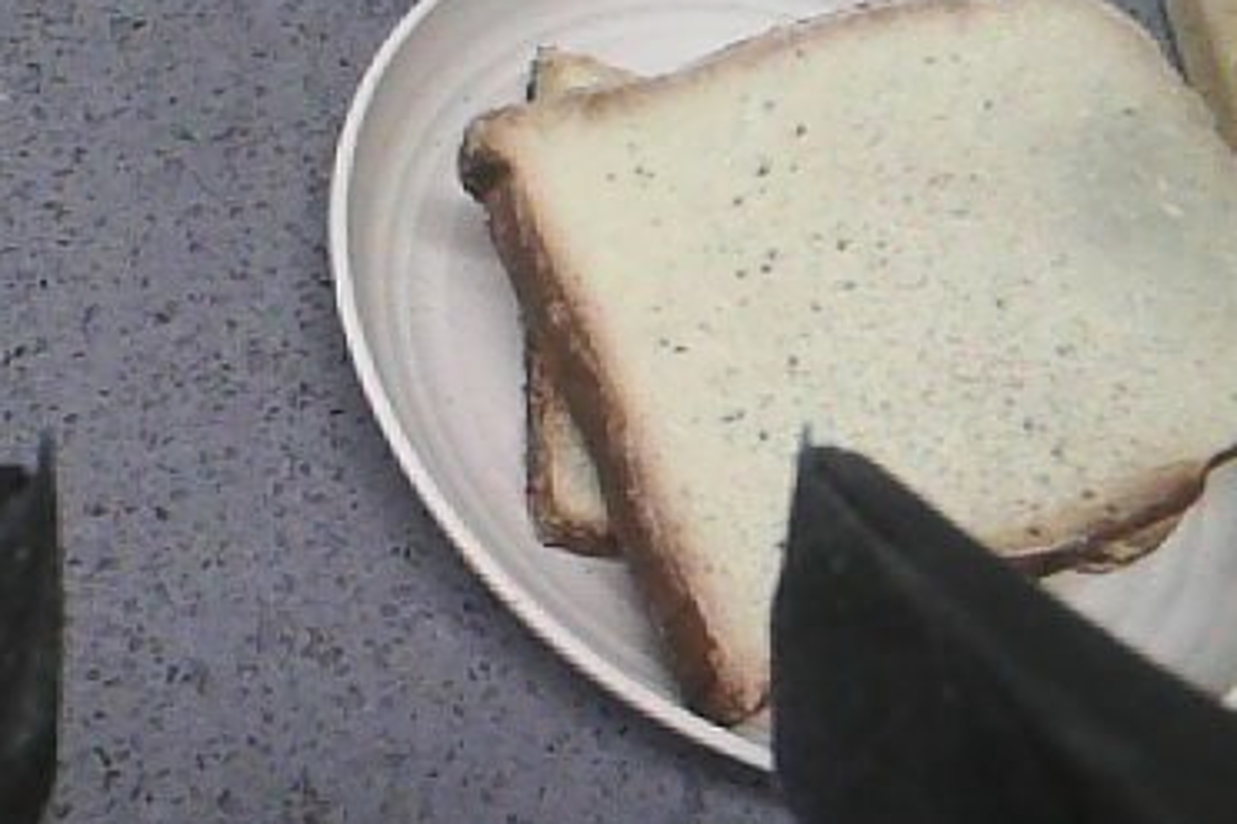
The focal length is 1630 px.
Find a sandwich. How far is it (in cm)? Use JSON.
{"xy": [861, 321], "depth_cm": 28.8}
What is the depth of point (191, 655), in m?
0.273
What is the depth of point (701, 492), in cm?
27.0
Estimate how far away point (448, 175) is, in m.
0.338
